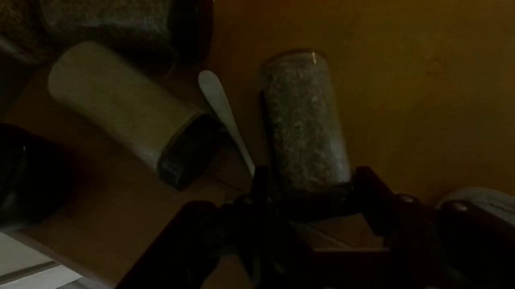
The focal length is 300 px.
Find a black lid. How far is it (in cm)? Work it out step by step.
Pixel: (188, 153)
Opposite edges: (167, 183), (213, 118)
Apparent span = sqrt((213 - 167)^2 + (183 - 118)^2) = 80 px
True span ≈ 4.1 cm
Depth = focal length * true span / apparent span = 300 * 4.1 / 80 = 15.4 cm
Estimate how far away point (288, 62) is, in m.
0.153
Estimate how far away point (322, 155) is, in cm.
14.9
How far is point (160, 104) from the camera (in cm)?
15.3
